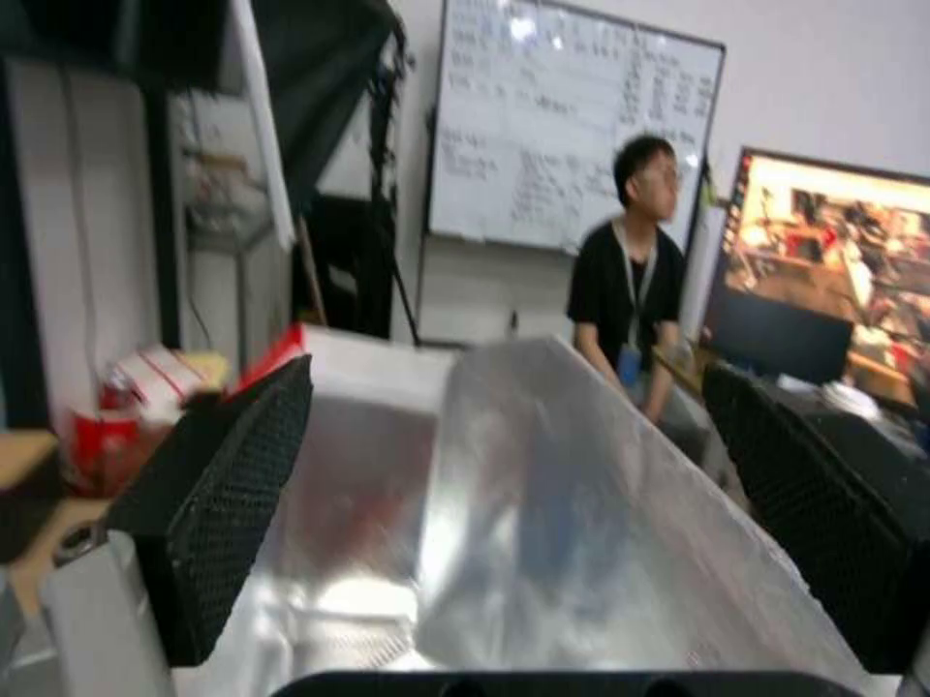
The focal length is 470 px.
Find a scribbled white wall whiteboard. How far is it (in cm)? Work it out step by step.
Pixel: (572, 136)
Edges: (436, 109), (708, 147)
Span in pixels = √((708 - 436)² + (147 - 109)²) = 275 px
Actual span ≈ 144.7 cm
Distance = focal length × actual span / span in pixels = 470 × 144.7 / 275 = 247.3 cm
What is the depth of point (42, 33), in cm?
62.0
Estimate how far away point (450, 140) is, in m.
2.276
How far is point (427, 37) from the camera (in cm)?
225.4
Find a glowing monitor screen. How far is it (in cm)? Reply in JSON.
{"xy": [833, 291], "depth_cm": 100.9}
